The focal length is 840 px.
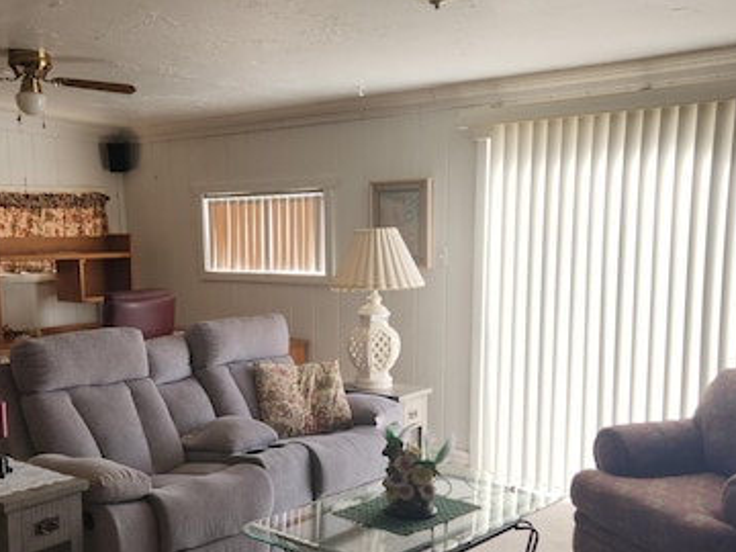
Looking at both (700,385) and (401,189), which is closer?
(700,385)

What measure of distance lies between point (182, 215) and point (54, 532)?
3.99 metres

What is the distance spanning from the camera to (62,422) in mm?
3349

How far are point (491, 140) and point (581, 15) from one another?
153cm

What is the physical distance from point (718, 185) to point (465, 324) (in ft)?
5.12

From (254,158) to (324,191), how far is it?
674mm

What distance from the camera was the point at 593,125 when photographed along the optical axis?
4631mm

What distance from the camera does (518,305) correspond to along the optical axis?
495 centimetres

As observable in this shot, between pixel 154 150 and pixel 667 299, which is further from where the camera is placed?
pixel 154 150

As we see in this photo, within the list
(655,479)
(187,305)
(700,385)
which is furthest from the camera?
(187,305)

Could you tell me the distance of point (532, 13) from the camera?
3.42m

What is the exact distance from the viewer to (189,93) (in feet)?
16.5

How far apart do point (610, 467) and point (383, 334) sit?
1.50 metres

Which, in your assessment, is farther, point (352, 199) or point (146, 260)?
point (146, 260)

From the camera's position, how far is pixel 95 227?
21.1 ft

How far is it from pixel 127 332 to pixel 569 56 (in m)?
2.50

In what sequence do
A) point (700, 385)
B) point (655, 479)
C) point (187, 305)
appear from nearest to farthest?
point (655, 479), point (700, 385), point (187, 305)

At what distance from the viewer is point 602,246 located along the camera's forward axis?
4638 millimetres

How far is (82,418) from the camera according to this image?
3465 millimetres

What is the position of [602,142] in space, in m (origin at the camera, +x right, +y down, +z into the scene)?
(1.19, -0.68, 4.61)

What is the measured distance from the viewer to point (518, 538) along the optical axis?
405 centimetres

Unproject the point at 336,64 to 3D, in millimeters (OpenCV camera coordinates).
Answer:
(-168, -1042, 4307)

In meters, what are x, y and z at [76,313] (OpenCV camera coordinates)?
(-2.22, 0.28, 6.23)
